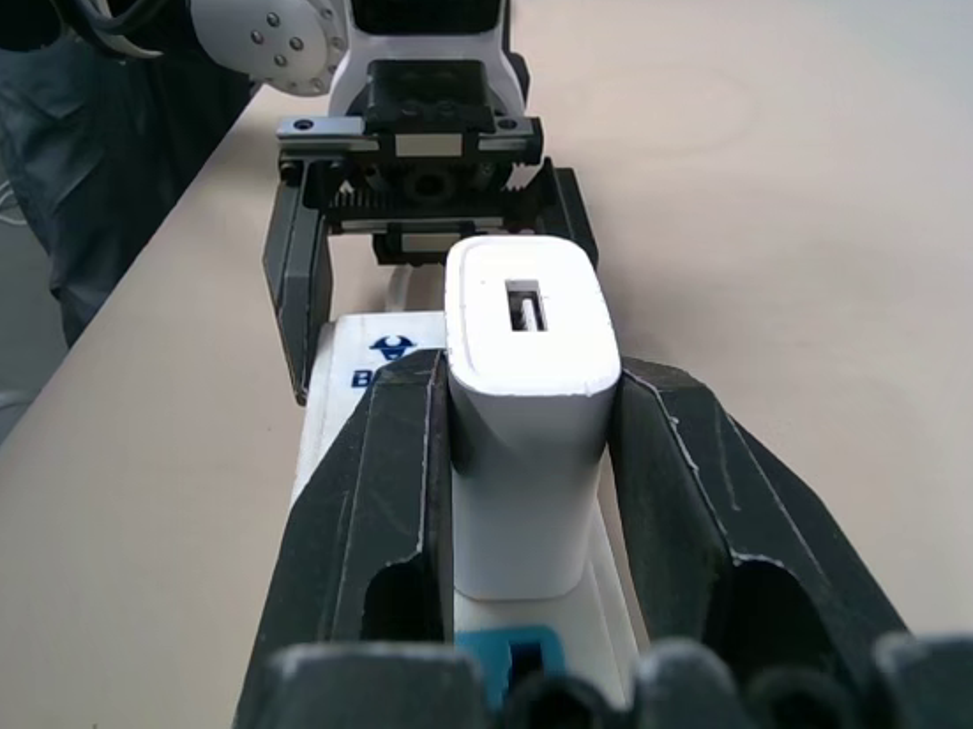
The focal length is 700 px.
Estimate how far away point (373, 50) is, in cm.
19.0
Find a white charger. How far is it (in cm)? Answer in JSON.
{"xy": [532, 355], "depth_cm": 8.9}
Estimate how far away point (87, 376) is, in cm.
20.6
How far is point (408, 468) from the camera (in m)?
0.07
